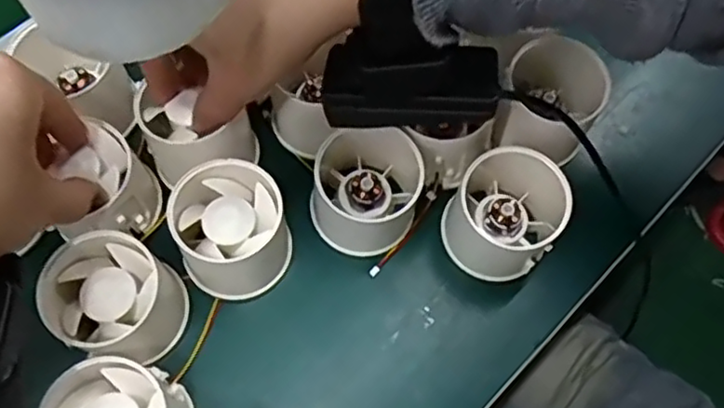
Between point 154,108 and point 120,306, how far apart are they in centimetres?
9.5

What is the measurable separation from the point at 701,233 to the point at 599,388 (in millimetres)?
775

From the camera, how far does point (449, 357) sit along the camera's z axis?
334mm

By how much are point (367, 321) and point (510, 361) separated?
0.075m

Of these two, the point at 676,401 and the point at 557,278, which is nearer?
the point at 557,278

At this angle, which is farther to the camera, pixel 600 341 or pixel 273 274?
pixel 600 341

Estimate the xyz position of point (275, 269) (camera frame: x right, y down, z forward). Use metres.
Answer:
(-0.044, 0.034, 0.344)

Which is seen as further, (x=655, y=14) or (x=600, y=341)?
(x=600, y=341)

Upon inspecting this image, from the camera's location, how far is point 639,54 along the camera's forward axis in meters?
0.260

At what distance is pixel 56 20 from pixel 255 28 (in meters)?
0.093

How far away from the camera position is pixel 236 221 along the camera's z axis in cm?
31.3

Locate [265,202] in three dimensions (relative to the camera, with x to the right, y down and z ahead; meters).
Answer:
(-0.046, -0.001, 0.317)

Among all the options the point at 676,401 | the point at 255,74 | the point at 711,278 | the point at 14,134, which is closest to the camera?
the point at 14,134

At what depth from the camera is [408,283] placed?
346mm

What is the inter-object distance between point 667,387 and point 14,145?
472mm

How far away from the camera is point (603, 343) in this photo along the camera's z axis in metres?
0.535

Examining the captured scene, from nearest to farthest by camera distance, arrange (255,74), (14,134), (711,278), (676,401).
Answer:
(14,134) → (255,74) → (676,401) → (711,278)

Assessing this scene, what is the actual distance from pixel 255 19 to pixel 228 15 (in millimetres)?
10

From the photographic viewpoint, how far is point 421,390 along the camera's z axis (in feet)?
1.071

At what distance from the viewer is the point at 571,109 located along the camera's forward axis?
378 mm

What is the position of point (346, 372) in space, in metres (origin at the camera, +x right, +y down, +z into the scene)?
(-0.008, 0.083, 0.328)

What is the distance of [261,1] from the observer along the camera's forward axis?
0.787ft

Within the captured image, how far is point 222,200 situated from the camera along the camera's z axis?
316 mm
